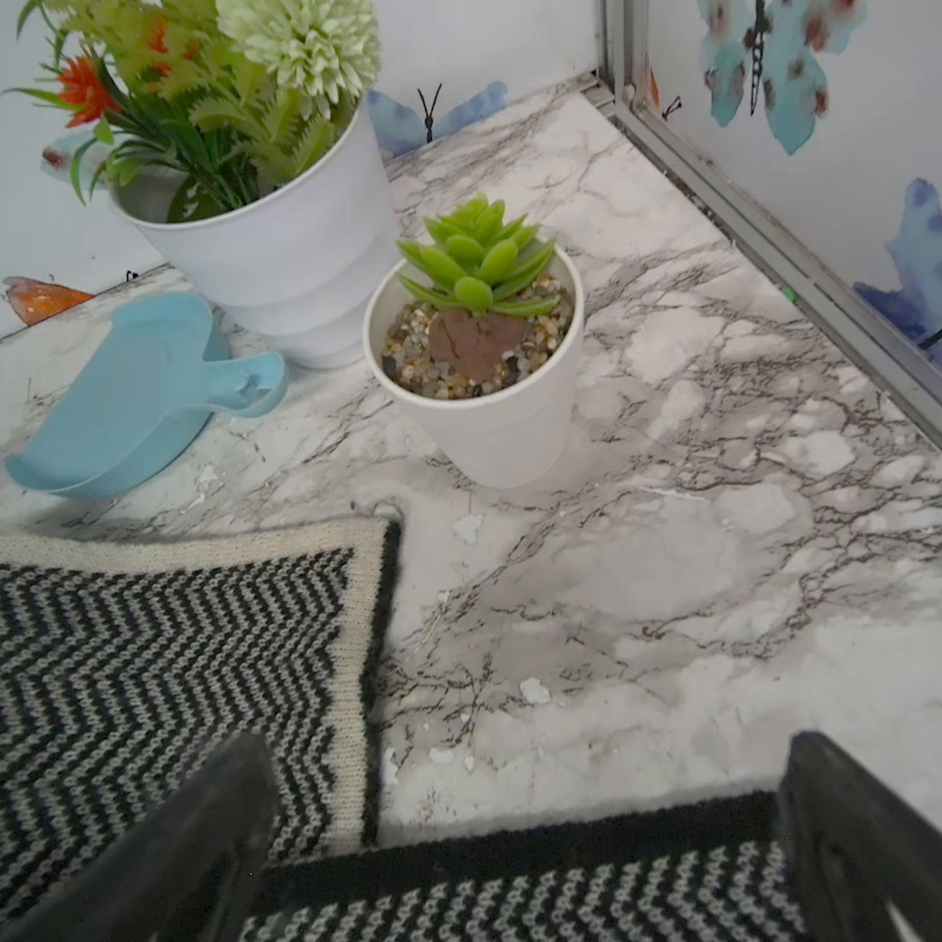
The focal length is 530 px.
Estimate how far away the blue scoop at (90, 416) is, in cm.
32.6
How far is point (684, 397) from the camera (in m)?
0.279
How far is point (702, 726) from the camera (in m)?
0.209
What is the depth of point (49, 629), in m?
0.241
